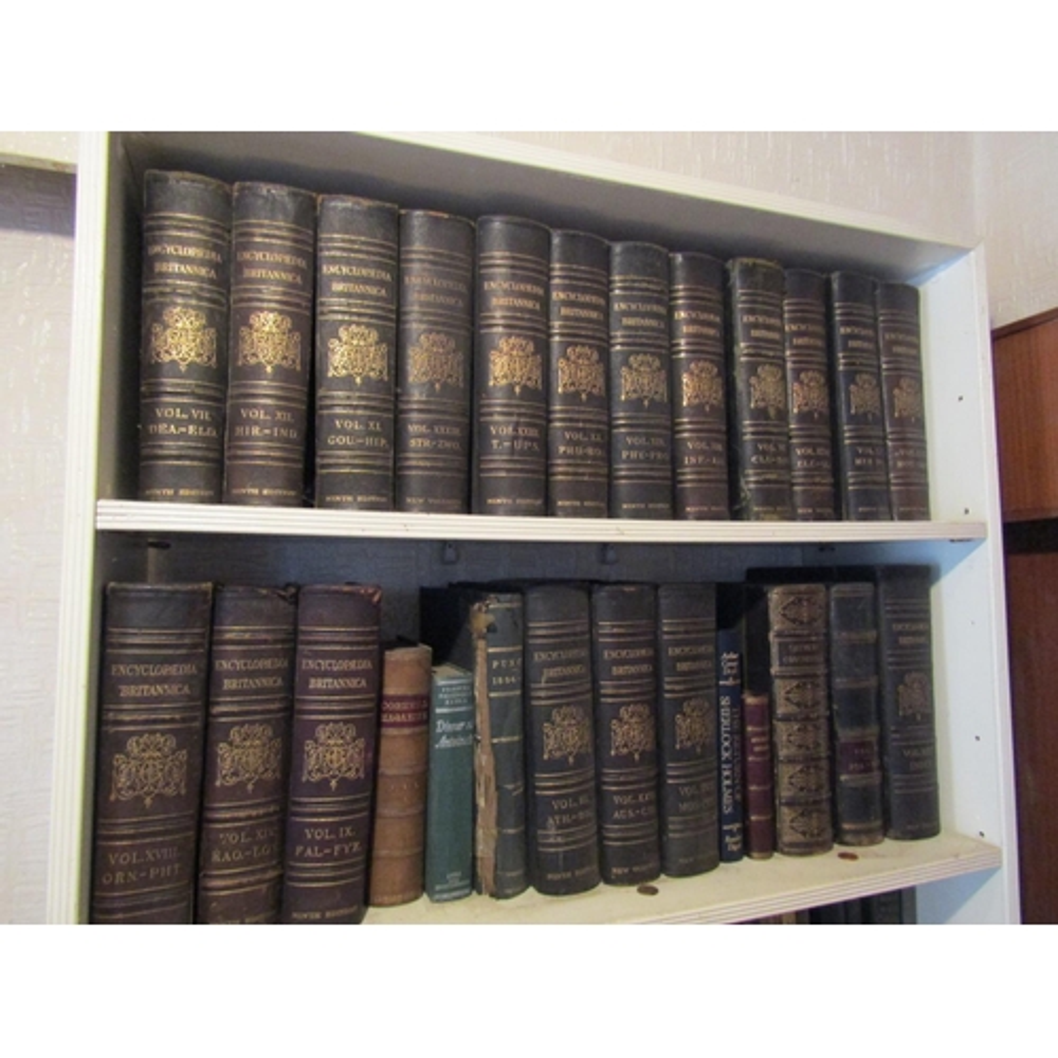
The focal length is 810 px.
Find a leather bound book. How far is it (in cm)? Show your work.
Pixel: (149, 754)
Opposite edges: (136, 923), (161, 585)
Size in pixels = √((161 − 136)² + (923 − 585)²) = 339 px
True size ≈ 26.4 cm
Depth = focal length × true size ÷ size in pixels = 810 × 26.4 ÷ 339 = 63.1 cm
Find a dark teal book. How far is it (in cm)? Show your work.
Pixel: (449, 786)
Opposite edges: (449, 898), (451, 665)
Size in pixels = √((451 − 449)² + (898 − 665)²) = 233 px
True size ≈ 21.1 cm
Depth = focal length × true size ÷ size in pixels = 810 × 21.1 ÷ 233 = 73.4 cm
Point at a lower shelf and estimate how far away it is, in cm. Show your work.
Pixel: (714, 891)
Opposite edges: (365, 923), (999, 860)
Size in pixels = √((999 − 365)² + (923 − 860)²) = 637 px
True size ≈ 60.2 cm
Depth = focal length × true size ÷ size in pixels = 810 × 60.2 ÷ 637 = 76.5 cm
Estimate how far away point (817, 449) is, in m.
0.848
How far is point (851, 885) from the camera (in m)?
0.769
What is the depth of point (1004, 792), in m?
0.836
